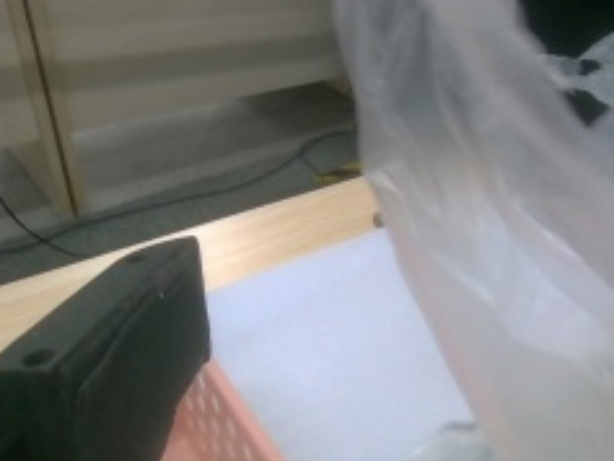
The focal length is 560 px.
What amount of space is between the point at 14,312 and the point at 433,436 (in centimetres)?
29.7

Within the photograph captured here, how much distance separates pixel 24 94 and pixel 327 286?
47.81 inches

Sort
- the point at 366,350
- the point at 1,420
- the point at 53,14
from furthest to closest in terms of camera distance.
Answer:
the point at 53,14
the point at 366,350
the point at 1,420

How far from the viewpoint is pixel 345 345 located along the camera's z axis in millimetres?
375

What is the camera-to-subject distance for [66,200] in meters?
1.59

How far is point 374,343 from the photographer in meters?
0.38

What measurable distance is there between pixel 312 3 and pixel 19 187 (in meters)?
0.99

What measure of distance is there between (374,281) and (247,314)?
3.78 inches

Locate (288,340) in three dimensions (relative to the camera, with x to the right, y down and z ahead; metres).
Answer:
(-0.010, 0.073, 0.378)

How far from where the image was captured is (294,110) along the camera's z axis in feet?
7.16

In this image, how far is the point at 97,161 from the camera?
5.940 ft

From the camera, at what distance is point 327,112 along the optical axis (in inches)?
86.66

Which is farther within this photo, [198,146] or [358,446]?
[198,146]

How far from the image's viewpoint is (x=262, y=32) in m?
1.68

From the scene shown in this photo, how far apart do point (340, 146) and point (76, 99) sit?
88.3 centimetres

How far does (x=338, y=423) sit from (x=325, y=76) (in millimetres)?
1721

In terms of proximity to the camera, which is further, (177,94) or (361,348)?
(177,94)

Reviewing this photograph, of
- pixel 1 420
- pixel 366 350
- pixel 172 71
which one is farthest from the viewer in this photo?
pixel 172 71

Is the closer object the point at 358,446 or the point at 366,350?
the point at 358,446

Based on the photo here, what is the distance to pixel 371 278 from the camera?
424 millimetres

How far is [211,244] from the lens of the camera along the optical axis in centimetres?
48.7

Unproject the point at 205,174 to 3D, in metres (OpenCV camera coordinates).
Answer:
(-0.307, -0.175, 1.837)

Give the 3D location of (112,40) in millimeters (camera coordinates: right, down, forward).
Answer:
(-461, -461, 1442)
